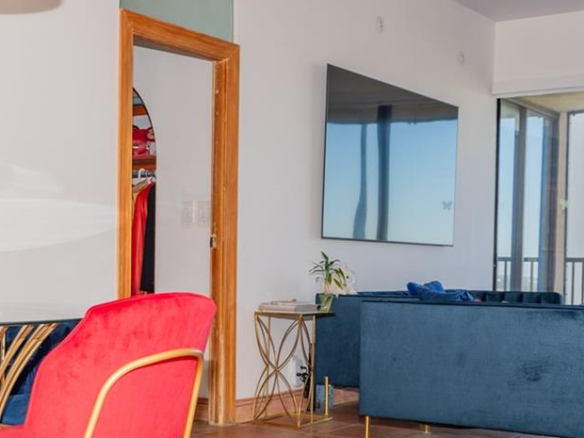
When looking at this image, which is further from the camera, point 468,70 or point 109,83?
point 468,70

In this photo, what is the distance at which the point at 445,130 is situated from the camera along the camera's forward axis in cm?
771

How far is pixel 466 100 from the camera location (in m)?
8.20

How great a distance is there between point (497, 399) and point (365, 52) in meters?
3.23

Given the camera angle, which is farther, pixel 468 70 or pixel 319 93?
pixel 468 70

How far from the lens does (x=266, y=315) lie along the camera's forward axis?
5.65 m

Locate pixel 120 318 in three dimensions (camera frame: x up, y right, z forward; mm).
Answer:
(-208, -358, 1991)

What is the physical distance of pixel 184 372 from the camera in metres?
2.19

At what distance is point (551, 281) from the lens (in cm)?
874

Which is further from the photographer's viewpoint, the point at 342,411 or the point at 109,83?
the point at 342,411

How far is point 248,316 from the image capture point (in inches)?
226

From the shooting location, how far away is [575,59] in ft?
27.3

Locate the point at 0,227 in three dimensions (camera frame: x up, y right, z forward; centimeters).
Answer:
(-4, -130, 430)

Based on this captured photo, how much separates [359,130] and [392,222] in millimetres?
760

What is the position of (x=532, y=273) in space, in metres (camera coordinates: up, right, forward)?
(-0.50, 2.17, 8.76)

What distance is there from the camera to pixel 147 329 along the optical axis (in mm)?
2046

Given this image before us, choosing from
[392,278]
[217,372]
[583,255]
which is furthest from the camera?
[583,255]

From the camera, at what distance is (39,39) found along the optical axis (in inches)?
179

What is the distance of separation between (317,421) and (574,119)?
4.20 meters

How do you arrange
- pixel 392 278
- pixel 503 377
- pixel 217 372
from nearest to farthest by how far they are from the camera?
pixel 503 377, pixel 217 372, pixel 392 278

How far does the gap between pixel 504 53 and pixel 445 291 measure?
3924 millimetres

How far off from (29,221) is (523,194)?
5.42 metres

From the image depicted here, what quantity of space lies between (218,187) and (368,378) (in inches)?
59.5
